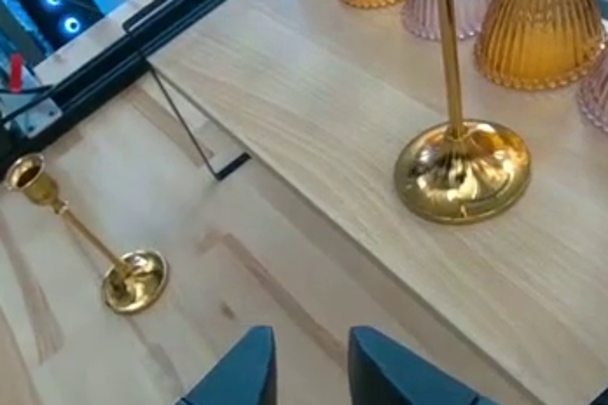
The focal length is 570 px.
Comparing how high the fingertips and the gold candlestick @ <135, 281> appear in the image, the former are lower.
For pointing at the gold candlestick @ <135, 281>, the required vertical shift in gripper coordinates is down.
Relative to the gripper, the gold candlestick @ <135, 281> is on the left.
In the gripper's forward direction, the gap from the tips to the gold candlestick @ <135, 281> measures 376 mm.
